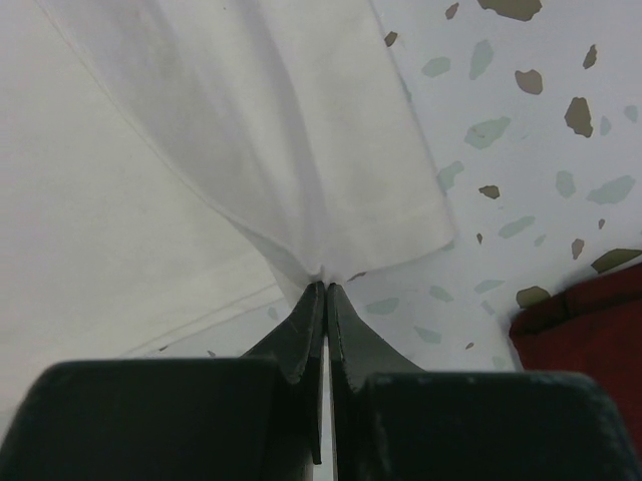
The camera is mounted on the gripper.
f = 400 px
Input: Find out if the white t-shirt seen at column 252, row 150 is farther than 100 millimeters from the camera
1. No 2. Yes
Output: 2
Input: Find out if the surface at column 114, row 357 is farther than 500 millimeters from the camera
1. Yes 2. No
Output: 2
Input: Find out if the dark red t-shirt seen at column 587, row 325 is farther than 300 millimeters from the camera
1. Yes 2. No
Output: 2
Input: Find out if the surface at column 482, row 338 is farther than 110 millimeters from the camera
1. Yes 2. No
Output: 1
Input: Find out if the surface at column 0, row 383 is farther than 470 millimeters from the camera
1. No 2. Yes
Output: 1
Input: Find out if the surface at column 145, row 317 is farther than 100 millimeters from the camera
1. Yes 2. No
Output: 1
